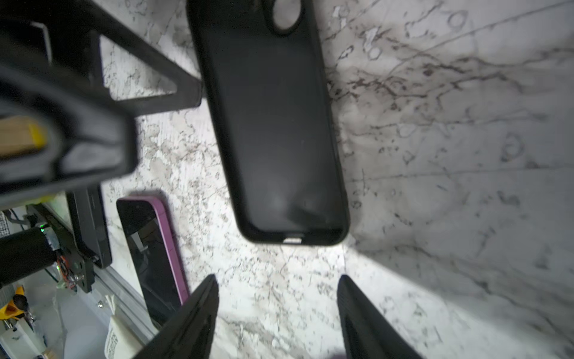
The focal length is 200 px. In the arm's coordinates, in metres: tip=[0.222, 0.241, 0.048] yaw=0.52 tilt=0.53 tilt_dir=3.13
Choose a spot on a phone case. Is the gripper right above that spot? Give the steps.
Phone case: at (273, 139)
Spot straight below the gripper: (302, 248)
Offset right in the image ≈ -0.021 m
Offset up in the image ≈ 0.063 m
Image right, in the arm's axes = (cos(yaw), sin(yaw)) = (cos(0.52), sin(0.52)) = (0.868, 0.497)
Image up, in the arm's axes = (-sin(yaw), cos(yaw)) = (-0.497, 0.868)
Move = offset right · image right + offset up · image up = -0.021 · (0.868, 0.497) + 0.063 · (-0.497, 0.868) = (-0.050, 0.044) m
Target = tip + move = (0.222, 0.241) + (-0.050, 0.044) = (0.172, 0.285) m
Distance to move = √((-0.050)² + 0.044²) = 0.067 m
Lined up (within 0.02 m)? 0.067 ≥ 0.02, so no
